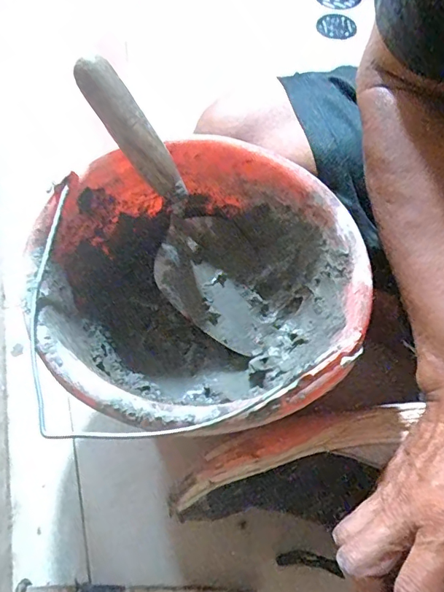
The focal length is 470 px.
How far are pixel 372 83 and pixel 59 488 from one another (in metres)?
0.41

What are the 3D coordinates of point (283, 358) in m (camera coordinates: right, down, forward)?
(0.052, 0.054, 0.406)

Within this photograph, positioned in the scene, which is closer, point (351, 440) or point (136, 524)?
point (351, 440)

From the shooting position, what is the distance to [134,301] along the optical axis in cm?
42.7

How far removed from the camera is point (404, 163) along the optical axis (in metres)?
0.33

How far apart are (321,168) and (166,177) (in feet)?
0.41

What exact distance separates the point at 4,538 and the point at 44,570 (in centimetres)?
4.4

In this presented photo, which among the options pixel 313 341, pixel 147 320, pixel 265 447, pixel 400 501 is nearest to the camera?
pixel 400 501

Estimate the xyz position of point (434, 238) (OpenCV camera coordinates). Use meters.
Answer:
(0.146, -0.040, 0.326)

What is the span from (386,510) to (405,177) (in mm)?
222

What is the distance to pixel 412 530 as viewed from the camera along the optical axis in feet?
0.90

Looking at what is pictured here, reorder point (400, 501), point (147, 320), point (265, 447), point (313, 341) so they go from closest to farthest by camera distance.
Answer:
point (400, 501), point (265, 447), point (313, 341), point (147, 320)

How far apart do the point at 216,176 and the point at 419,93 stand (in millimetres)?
168

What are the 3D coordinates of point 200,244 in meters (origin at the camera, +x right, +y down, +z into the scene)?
(-0.020, -0.047, 0.427)

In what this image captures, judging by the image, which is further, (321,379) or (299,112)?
(299,112)

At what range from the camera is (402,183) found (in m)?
0.34

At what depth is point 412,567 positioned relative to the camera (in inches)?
10.30

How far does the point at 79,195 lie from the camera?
14.80 inches

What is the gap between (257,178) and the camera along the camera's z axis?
0.40 meters

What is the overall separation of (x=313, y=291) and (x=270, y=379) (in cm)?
8.2

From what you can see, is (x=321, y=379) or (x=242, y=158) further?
(x=242, y=158)

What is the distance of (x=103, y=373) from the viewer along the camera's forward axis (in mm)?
359

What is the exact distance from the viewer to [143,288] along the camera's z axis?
433mm
